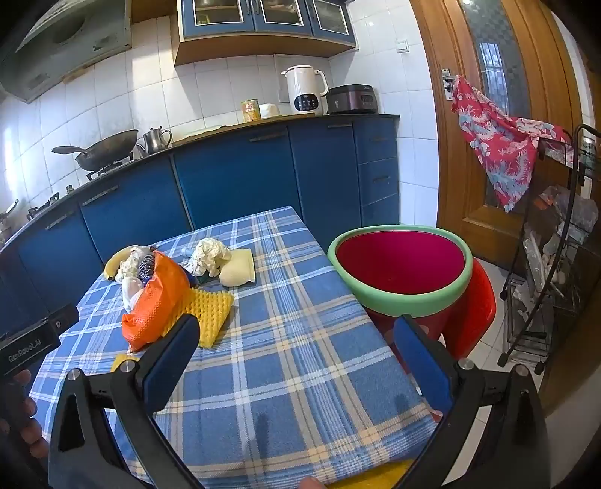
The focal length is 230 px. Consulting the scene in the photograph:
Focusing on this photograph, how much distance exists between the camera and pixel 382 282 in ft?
1.643

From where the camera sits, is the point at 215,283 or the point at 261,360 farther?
the point at 215,283

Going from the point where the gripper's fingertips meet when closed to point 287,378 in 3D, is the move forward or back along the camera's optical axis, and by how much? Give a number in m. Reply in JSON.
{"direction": "forward", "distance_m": 0.052}

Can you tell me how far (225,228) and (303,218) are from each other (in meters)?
0.547

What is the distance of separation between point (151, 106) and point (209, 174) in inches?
27.57

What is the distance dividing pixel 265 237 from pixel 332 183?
729 mm

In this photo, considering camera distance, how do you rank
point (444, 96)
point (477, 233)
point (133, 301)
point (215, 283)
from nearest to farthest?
point (133, 301) < point (215, 283) < point (444, 96) < point (477, 233)

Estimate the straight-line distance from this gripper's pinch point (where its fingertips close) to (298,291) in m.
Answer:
0.161

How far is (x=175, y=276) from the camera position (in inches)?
9.52

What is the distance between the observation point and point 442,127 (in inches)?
36.60

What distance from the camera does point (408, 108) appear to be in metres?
1.062

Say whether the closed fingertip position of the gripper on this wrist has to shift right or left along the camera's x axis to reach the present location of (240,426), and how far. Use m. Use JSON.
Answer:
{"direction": "left", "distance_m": 0.048}

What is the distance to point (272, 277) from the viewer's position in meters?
0.324

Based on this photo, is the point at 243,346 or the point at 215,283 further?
the point at 215,283

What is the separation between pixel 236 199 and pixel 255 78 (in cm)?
91.1

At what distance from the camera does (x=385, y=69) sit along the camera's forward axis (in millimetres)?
1026

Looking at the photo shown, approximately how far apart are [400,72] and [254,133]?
99.2 cm

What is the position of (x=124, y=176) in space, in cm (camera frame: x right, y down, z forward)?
(-57.9, -23.8, 57.4)

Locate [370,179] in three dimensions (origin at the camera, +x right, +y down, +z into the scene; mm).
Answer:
(401, -386, 1208)

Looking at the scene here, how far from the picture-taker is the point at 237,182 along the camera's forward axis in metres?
0.817

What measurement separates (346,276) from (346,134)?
937 millimetres

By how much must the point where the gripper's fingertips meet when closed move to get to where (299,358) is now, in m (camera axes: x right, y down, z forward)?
(-0.001, 0.066, 0.069)

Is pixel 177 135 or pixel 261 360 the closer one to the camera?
pixel 261 360

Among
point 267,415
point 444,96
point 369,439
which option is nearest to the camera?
point 369,439

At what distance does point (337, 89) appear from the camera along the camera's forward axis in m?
1.150

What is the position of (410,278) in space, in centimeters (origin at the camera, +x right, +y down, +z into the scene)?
(24.9, 6.6, 46.8)

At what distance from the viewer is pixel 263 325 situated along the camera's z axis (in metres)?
0.245
